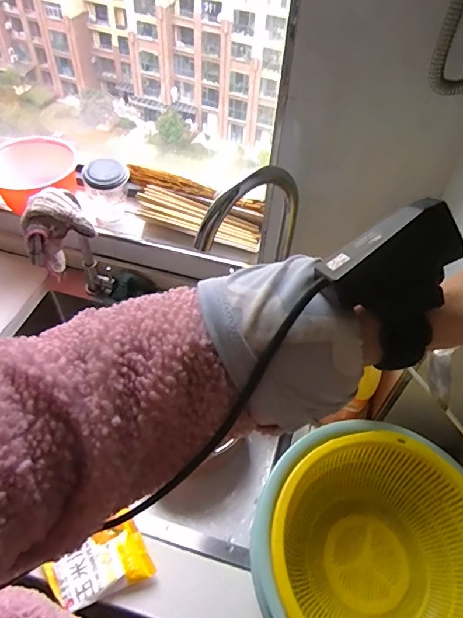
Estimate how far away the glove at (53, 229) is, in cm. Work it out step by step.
Edges: (26, 204), (65, 266)
Actual span ≈ 11.9 cm
Span in pixels = √((65 − 26)² + (266 − 204)²) = 73 px
Focal length ≈ 440 px
Depth = focal length × actual span ÷ span in pixels = 440 × 11.9 ÷ 73 = 71.7 cm
